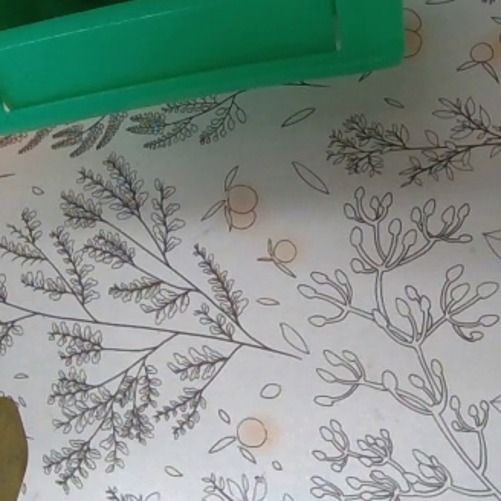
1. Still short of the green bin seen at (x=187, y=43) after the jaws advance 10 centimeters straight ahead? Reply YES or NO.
NO
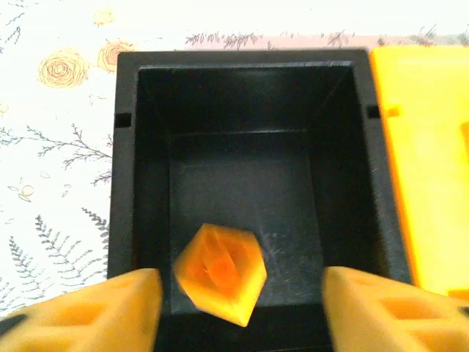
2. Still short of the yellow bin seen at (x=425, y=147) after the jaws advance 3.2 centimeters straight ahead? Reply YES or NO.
YES
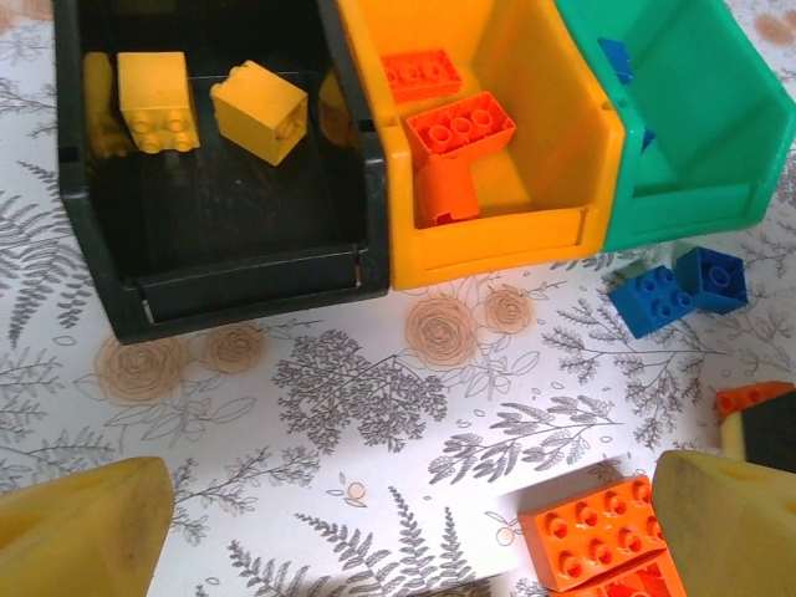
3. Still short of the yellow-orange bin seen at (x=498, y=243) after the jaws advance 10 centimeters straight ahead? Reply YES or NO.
YES
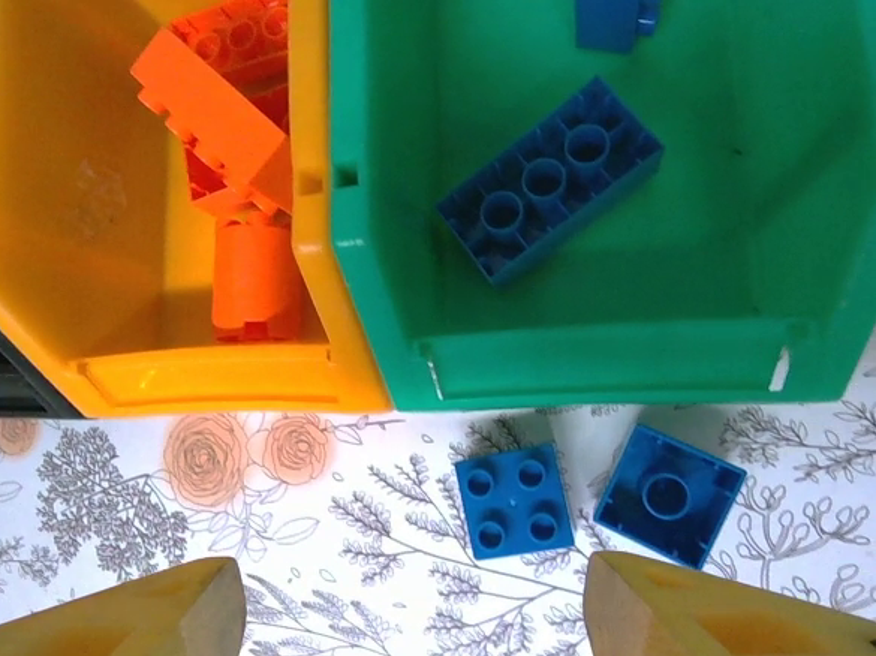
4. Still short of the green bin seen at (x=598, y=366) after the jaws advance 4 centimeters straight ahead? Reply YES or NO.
YES
